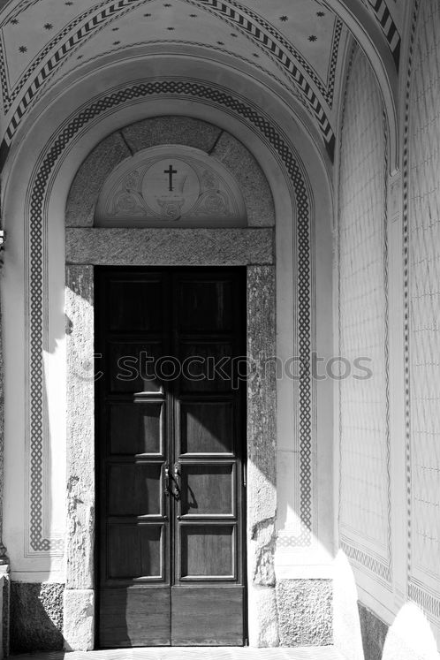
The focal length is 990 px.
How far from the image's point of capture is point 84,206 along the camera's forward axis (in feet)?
26.6

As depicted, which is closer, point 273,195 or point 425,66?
point 425,66

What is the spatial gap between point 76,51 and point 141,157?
3.40 ft

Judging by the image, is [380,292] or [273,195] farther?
[273,195]

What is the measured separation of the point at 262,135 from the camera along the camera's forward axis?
27.0 feet

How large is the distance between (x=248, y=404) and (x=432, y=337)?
2996 mm

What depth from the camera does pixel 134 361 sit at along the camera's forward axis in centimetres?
813

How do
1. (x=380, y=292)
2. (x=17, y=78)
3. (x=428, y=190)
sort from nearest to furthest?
(x=428, y=190), (x=380, y=292), (x=17, y=78)

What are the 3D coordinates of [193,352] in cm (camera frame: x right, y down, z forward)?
(-22, 19, 816)

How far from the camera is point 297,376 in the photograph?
8059 millimetres

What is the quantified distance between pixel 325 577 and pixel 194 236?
294cm

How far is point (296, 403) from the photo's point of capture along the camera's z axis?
26.4ft

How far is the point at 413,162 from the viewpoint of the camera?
565 centimetres

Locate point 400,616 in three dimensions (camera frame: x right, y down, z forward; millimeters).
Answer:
(1054, 1669, 5687)

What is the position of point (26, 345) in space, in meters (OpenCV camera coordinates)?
(-1.57, 0.13, 8.00)

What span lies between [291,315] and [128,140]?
1977 millimetres

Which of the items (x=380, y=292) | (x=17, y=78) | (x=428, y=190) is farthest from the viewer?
(x=17, y=78)

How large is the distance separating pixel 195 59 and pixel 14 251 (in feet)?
7.01

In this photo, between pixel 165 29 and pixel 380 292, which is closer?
pixel 380 292

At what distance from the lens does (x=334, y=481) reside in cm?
793

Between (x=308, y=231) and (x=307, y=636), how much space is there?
3267 millimetres

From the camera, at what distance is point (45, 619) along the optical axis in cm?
772

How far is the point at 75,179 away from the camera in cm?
817
